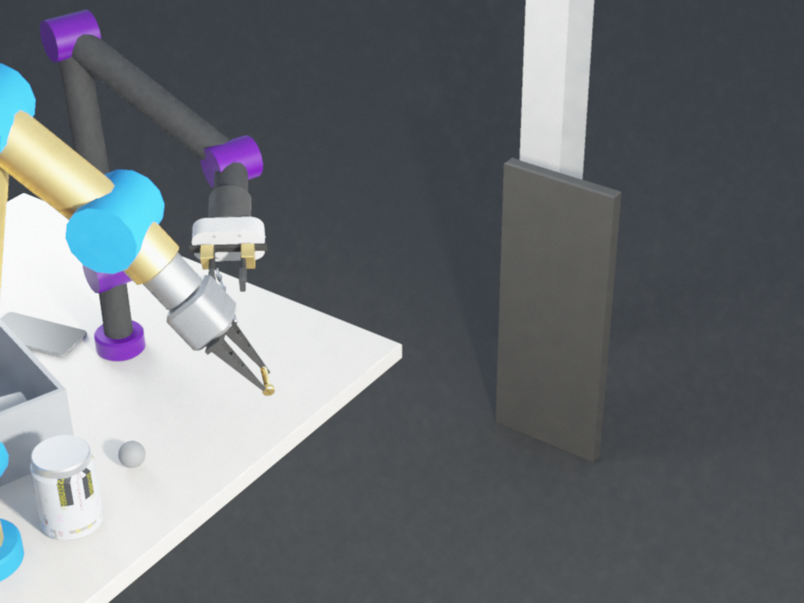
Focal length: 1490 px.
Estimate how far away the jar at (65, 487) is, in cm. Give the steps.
Real size ≈ 14.4 cm
Edge pixels: (57, 436), (74, 539)
Size in pixels = √((74 − 57)² + (539 − 436)²) = 104 px
Depth = focal length × real size / size in pixels = 1490 × 14.4 / 104 = 206.3 cm
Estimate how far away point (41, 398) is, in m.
2.14
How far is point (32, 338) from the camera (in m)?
2.46
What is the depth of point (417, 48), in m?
5.53
